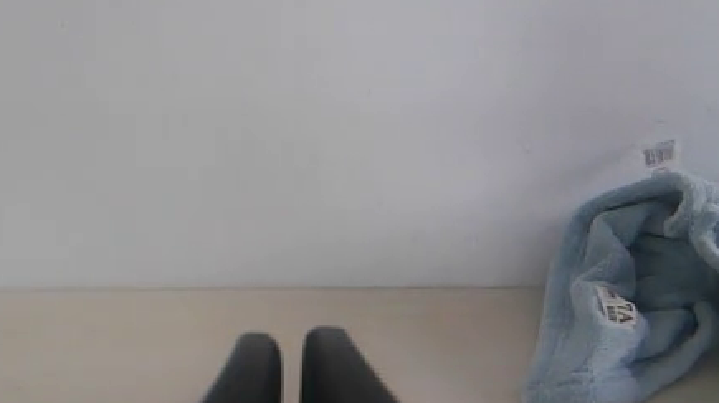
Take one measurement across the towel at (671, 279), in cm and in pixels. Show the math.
Actual span ≈ 13.9 cm
Opposite edges: (670, 172), (672, 380)
Apparent span = √((672 - 670)² + (380 - 172)²) = 208 px
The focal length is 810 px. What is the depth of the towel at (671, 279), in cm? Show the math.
Distance from the camera = focal length × actual span / apparent span = 810 × 13.9 / 208 = 54.1 cm
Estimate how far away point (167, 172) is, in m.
0.676
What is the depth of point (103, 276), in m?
0.712
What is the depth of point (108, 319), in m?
0.664
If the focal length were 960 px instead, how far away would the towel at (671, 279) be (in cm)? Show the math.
Distance from the camera = focal length × actual span / apparent span = 960 × 13.9 / 208 = 64.2 cm
